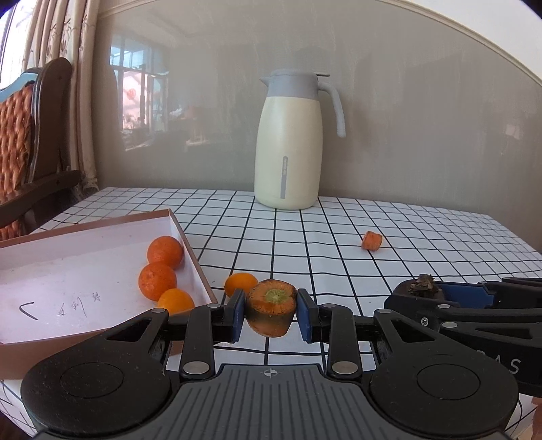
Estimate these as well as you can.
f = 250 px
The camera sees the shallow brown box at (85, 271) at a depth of 0.255 m.
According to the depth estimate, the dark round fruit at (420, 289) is 0.142 m from the camera.
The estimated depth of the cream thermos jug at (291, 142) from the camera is 0.429 m.
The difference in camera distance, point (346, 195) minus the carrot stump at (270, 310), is 0.470 m.
